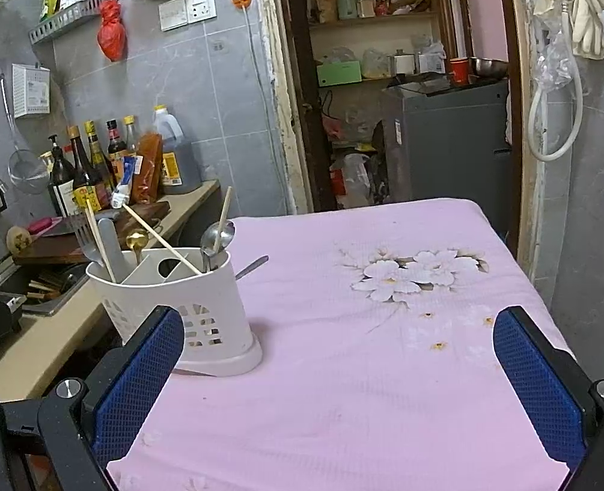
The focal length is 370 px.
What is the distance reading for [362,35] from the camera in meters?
1.952

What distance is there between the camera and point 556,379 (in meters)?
0.069

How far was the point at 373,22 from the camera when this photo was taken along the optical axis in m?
1.904

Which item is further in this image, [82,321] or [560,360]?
[82,321]

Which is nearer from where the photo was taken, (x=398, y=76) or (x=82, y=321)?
(x=82, y=321)

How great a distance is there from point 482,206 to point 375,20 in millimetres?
1348

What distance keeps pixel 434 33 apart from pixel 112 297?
7.315 ft

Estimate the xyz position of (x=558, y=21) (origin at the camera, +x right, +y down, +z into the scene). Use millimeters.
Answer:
(601, -517, 595)

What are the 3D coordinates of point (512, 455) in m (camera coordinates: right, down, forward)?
(0.161, 0.175, 0.226)

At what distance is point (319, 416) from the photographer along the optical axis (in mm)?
314

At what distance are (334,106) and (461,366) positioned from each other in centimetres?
198.4

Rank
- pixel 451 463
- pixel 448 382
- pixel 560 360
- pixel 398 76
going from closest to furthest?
pixel 560 360 → pixel 451 463 → pixel 448 382 → pixel 398 76

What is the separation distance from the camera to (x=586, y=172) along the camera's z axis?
778 millimetres

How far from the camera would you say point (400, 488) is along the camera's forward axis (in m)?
0.230

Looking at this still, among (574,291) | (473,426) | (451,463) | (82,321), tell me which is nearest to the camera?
(451,463)

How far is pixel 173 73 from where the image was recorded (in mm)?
919

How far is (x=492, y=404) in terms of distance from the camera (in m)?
0.276

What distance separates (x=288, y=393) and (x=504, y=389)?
0.205 m

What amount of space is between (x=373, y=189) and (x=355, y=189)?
0.355ft

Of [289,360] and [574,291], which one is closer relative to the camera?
[289,360]

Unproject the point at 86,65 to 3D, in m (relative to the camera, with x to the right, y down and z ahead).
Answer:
(-0.703, -0.541, 0.930)

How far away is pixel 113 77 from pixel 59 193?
38.6cm

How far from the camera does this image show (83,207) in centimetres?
91.4
